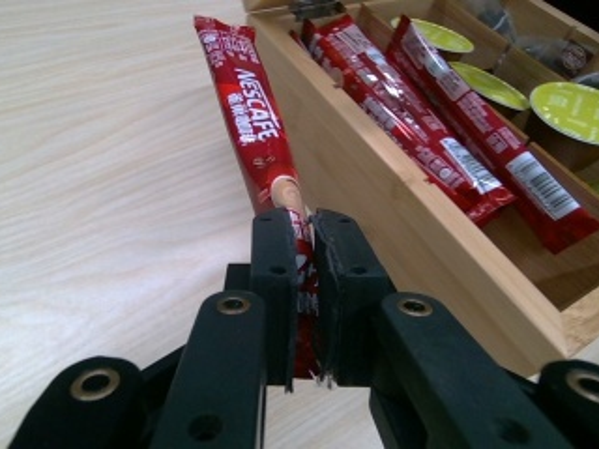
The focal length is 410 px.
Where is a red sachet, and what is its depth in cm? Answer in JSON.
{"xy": [564, 223], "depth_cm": 18.1}
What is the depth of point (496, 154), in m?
0.199
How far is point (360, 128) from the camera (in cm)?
19.0
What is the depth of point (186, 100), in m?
0.301
